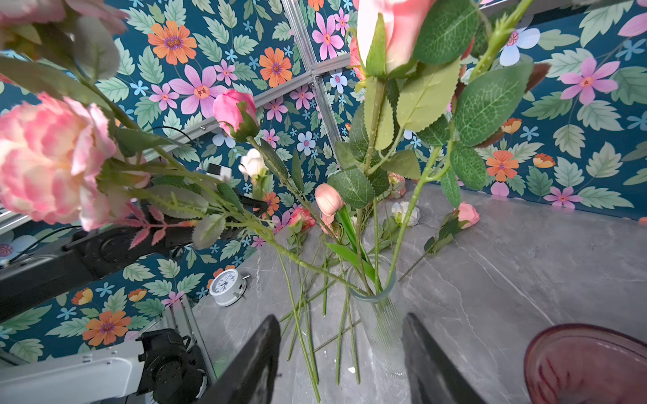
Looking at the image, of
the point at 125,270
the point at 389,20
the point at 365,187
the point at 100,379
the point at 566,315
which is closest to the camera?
the point at 389,20

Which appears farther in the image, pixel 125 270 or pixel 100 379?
pixel 125 270

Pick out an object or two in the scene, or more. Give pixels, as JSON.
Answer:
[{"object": "red glass dish", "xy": [588, 363]}]

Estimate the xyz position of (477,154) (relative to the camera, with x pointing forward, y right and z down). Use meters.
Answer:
(0.149, 0.094, -0.026)

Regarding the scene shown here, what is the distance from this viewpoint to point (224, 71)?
66.9 cm

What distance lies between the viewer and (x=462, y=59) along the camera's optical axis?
0.14 meters

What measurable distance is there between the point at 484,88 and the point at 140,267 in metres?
0.84

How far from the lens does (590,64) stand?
372mm

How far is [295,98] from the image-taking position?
840 millimetres

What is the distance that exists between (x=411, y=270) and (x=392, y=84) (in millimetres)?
439

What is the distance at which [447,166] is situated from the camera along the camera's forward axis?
0.19 m

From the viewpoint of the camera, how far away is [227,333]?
1.815 feet

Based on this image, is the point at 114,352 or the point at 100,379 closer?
the point at 100,379

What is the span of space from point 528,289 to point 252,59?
883 millimetres

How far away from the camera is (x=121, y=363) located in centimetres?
34.8

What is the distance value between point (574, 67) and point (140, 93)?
90.5cm

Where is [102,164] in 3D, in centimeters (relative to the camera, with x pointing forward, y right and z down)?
(12.1, -12.3, -1.6)

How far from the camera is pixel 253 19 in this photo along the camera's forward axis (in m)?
0.69
